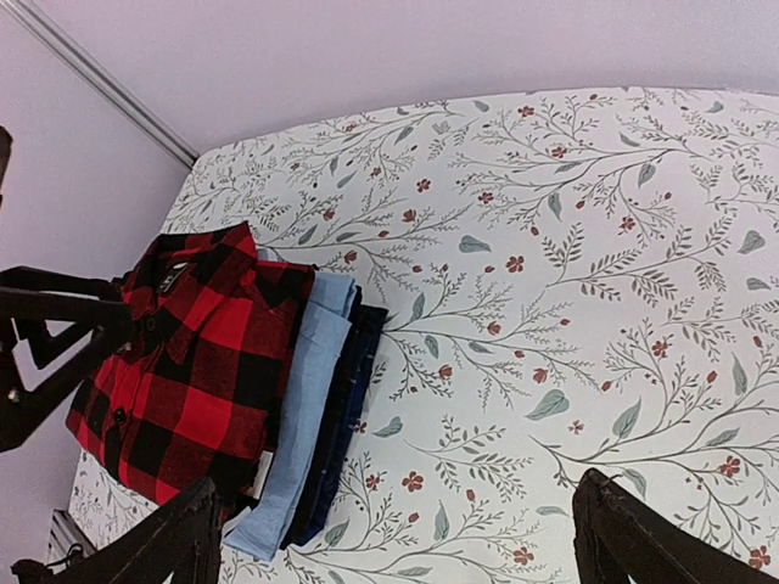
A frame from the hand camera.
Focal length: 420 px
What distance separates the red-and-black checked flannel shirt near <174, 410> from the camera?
27.2 cm.

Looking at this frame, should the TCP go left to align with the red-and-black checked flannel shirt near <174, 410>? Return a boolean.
True

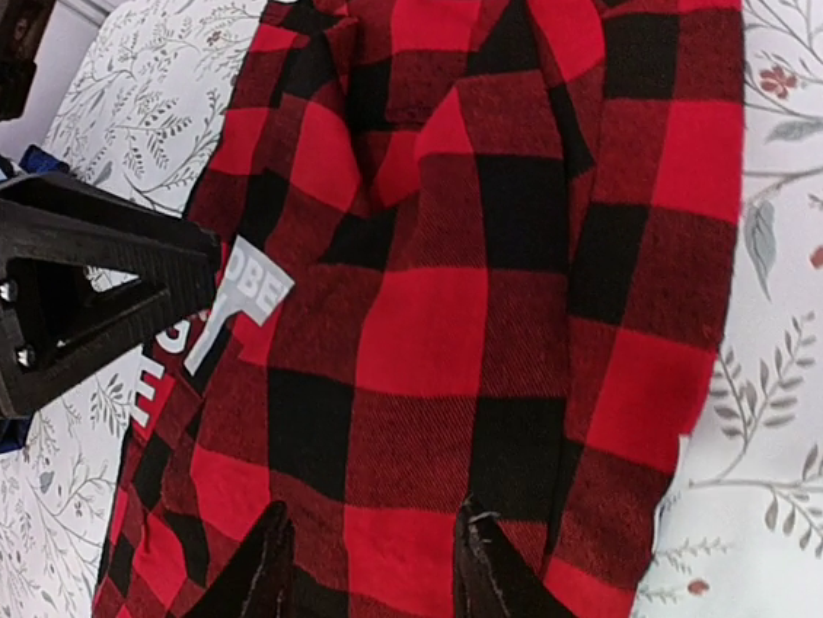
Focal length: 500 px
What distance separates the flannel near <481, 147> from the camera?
15.5 cm.

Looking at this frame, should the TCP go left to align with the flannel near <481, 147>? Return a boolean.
False

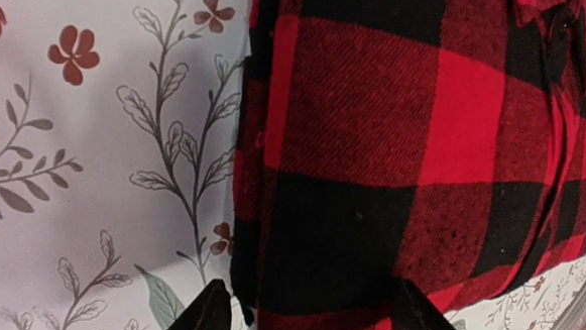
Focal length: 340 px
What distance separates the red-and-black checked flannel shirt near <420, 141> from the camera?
9.0 cm.

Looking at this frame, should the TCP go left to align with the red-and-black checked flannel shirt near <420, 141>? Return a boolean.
False

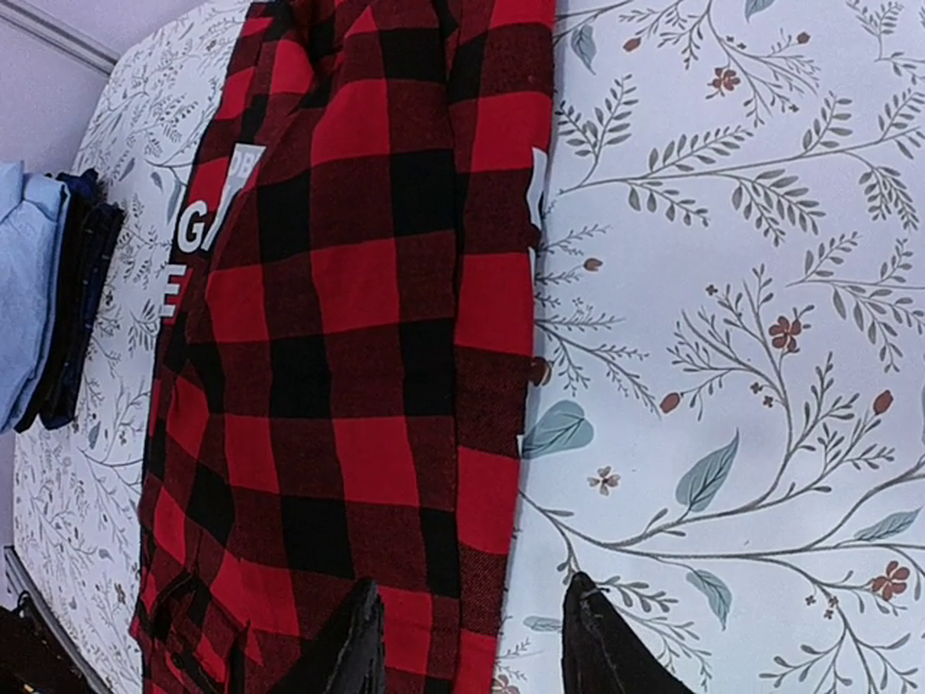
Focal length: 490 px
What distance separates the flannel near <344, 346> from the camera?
20.8 cm.

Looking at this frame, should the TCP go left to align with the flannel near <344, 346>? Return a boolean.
True

